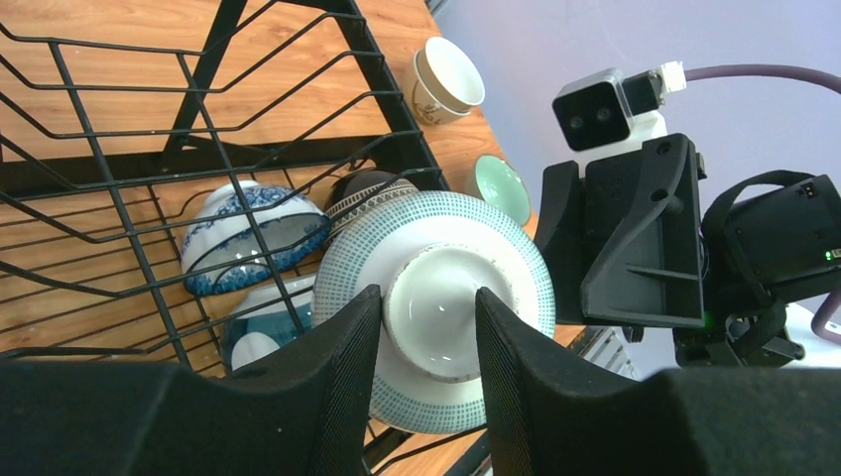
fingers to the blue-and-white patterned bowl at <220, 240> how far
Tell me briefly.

19.7 centimeters.

